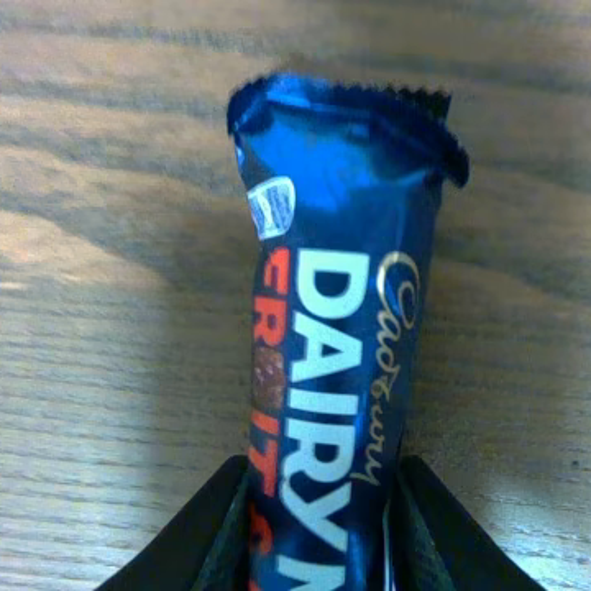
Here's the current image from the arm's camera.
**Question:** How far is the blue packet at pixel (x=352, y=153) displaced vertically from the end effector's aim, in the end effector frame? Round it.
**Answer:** Up by 6 centimeters.

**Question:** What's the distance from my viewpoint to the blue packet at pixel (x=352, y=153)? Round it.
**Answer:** Approximately 7 centimeters.

